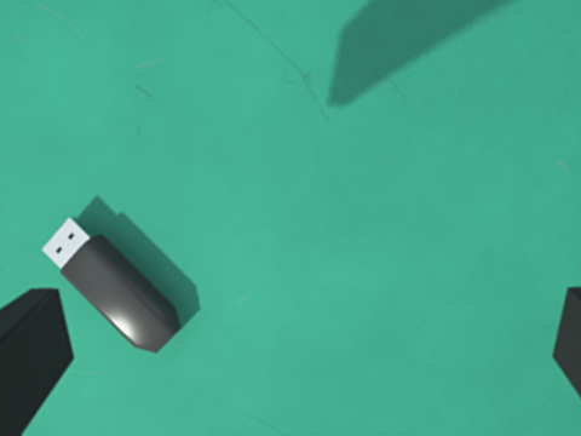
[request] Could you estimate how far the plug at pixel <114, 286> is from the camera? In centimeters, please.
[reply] Around 15.0 cm.
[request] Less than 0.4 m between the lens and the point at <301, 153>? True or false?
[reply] True.
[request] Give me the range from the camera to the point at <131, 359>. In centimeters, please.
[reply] Around 16.4 cm.
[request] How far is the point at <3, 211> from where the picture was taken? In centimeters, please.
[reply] Around 16.5 cm.
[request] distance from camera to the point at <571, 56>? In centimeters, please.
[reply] Around 12.5 cm.
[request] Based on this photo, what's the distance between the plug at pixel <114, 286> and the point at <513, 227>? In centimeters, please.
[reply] Around 11.6 cm.
